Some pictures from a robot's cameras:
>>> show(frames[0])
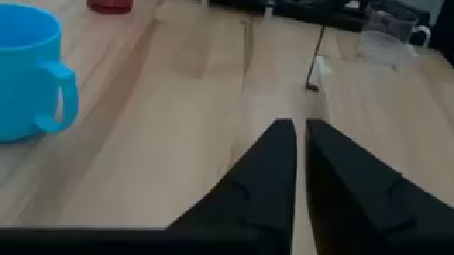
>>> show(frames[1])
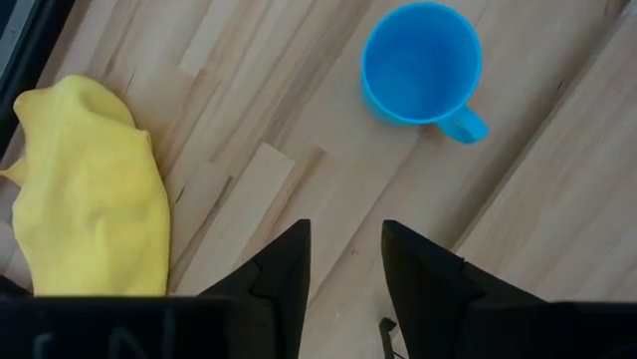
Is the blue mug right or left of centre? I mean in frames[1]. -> Right.
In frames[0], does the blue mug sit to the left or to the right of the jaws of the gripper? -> Left.
